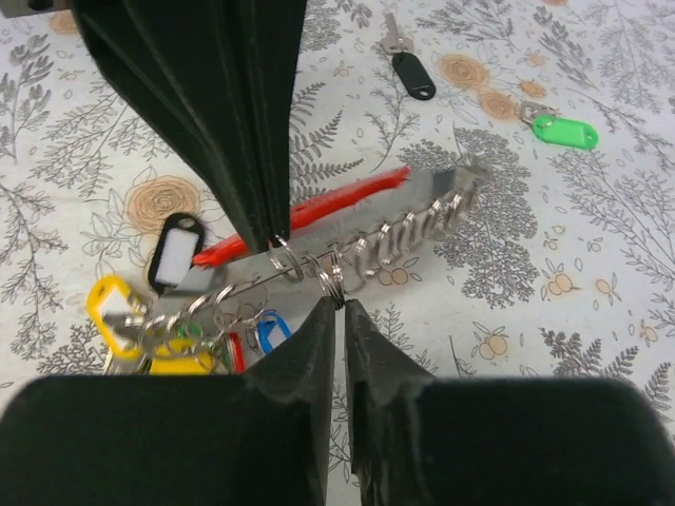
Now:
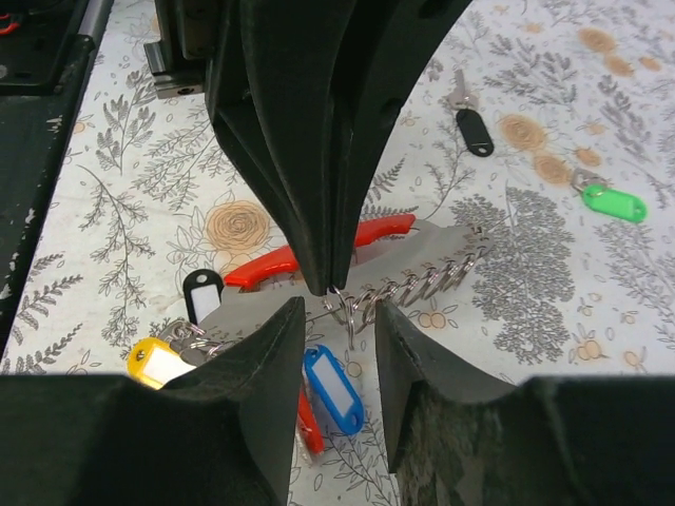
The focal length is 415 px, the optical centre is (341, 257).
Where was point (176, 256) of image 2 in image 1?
[94, 247]
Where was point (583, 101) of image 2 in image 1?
[521, 34]
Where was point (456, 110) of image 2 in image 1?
[391, 55]
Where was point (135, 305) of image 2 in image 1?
[49, 308]
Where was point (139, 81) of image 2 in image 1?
[26, 57]
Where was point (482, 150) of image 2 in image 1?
[424, 93]
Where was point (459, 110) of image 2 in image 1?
[394, 54]
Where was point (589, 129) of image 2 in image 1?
[530, 61]
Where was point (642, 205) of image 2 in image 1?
[593, 131]
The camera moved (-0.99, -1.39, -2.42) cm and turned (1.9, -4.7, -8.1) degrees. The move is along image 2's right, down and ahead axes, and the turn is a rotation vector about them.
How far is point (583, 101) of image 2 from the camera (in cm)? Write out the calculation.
Match in image 1: (521, 34)
Lens distortion: small
Without the rotation = (521, 34) rotated by (-1.9, 4.7, 8.1) degrees = (590, 73)
Parallax in y = 73 - 101 = -28 px
Pixels from centre = 73 - 257 = -184 px
Depth = (focal length * move down - pixels from centre * move ahead) / parallax = (415 * (-1.39) - (-184) * (-2.42)) / (-28) = (-576.85 - 445.28) / (-28) = -1022.13 / (-28) = 36.5 cm
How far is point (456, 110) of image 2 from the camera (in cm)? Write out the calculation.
Match in image 1: (391, 55)
Lens distortion: small
Without the rotation = (391, 55) rotated by (-1.9, 4.7, 8.1) degrees = (452, 80)
Parallax in y = 80 - 110 = -30 px
Pixels from centre = 80 - 257 = -177 px
Depth = (focal length * move down - pixels from centre * move ahead) / parallax = (415 * (-1.39) - (-177) * (-2.42)) / (-30) = (-576.85 - 428.34) / (-30) = -1005.19 / (-30) = 33.5 cm
